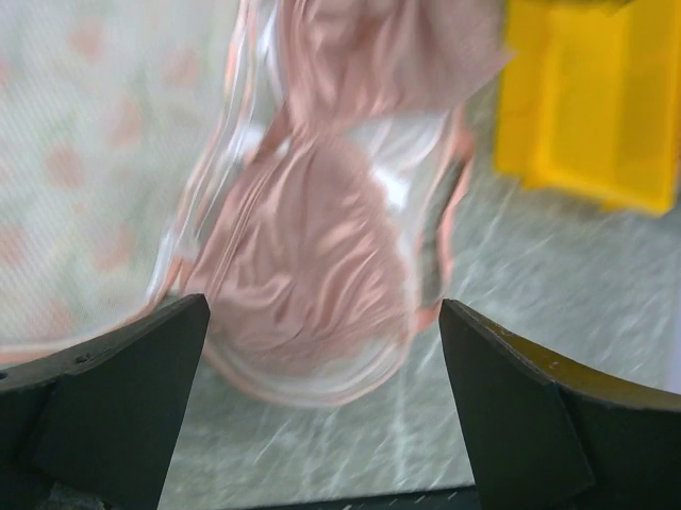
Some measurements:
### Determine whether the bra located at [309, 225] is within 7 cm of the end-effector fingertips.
Nope.

